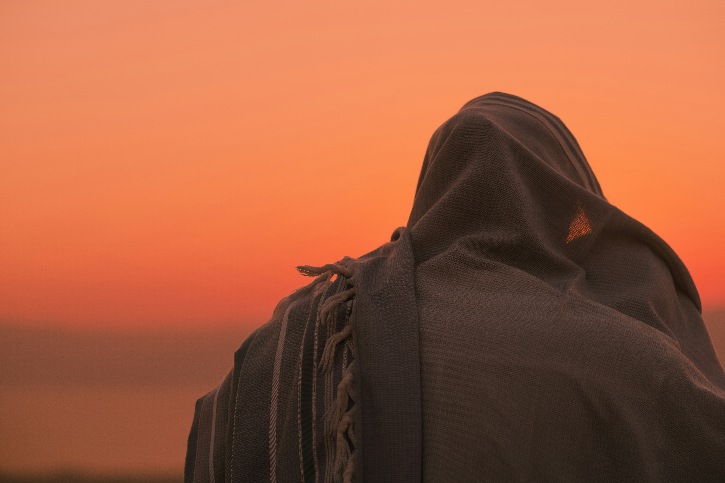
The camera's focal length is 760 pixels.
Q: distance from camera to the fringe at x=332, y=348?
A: About 0.903 m
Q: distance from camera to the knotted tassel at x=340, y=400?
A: About 0.865 m
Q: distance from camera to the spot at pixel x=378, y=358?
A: About 0.875 m
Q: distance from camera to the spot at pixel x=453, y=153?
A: About 1.116 m
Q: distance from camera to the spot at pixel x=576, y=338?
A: About 0.843 m
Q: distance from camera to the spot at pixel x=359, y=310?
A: About 0.900 m
